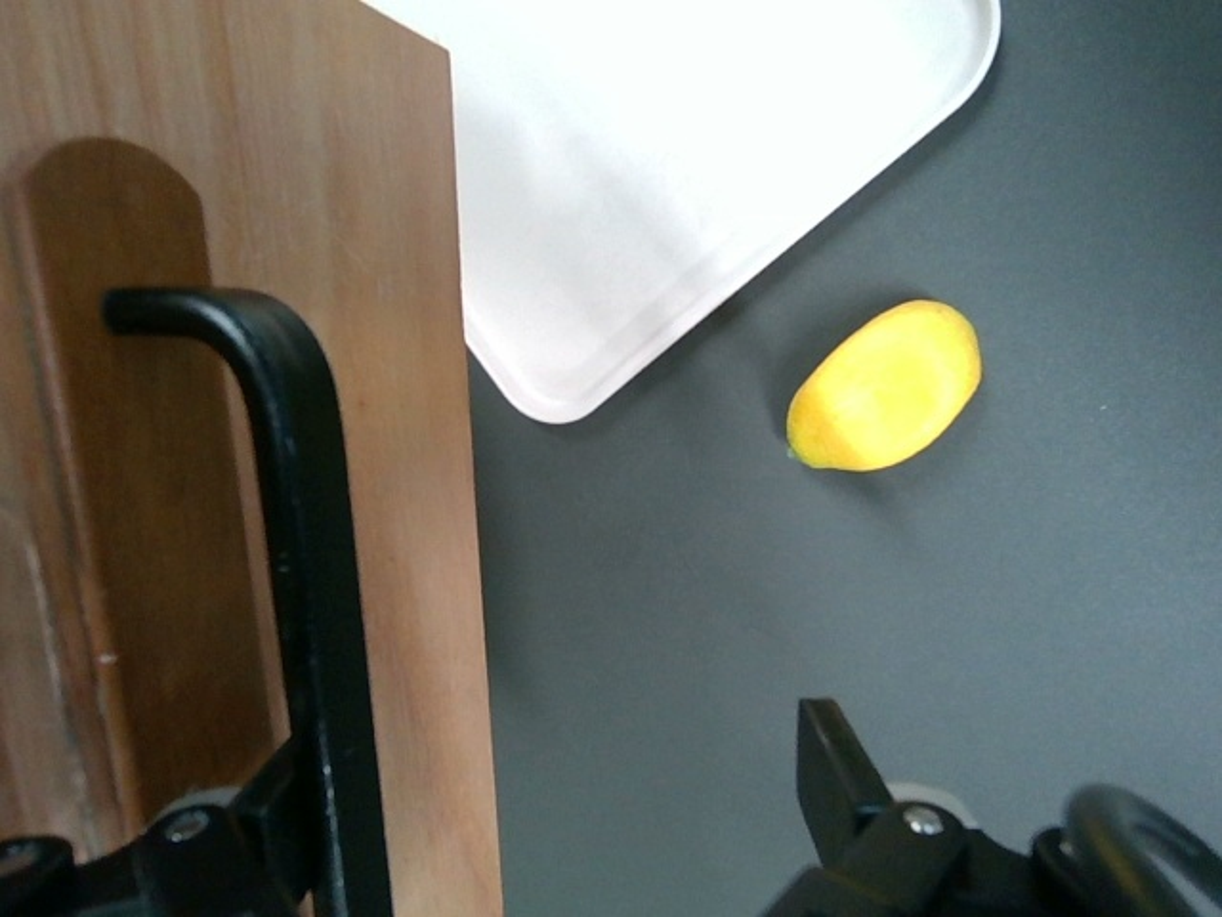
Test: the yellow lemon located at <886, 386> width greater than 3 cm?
yes
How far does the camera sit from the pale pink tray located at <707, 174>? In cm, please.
32.9 cm
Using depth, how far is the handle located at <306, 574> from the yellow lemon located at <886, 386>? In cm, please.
24.1 cm
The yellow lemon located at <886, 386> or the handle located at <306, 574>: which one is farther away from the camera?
the yellow lemon
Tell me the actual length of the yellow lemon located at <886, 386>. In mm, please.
83 mm
